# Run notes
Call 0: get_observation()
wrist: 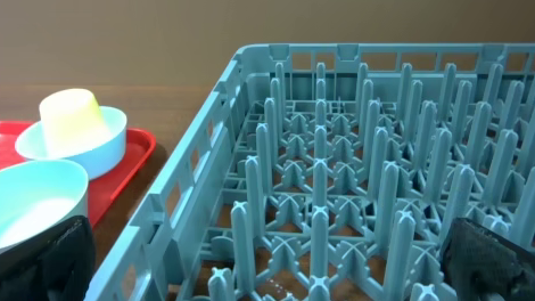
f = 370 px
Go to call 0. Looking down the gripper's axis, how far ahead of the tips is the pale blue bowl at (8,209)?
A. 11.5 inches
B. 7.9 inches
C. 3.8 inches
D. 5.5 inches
B. 7.9 inches
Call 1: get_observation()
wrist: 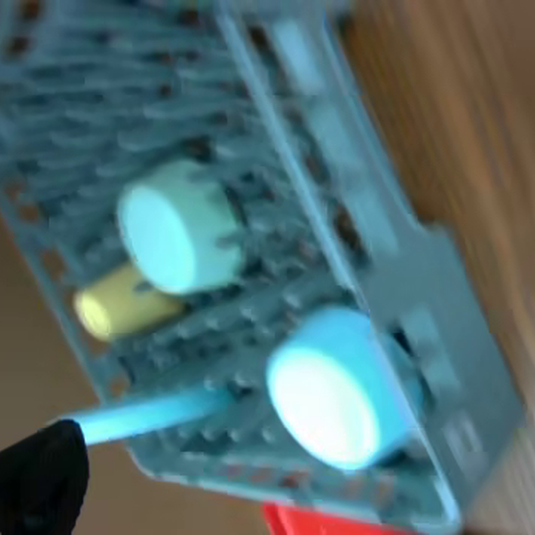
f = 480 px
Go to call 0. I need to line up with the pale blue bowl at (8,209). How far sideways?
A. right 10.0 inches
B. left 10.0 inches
B. left 10.0 inches
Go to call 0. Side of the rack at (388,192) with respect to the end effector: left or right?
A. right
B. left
A. right
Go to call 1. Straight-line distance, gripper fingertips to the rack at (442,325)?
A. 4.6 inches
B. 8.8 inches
B. 8.8 inches
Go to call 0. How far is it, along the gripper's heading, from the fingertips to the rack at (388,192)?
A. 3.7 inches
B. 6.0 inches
B. 6.0 inches
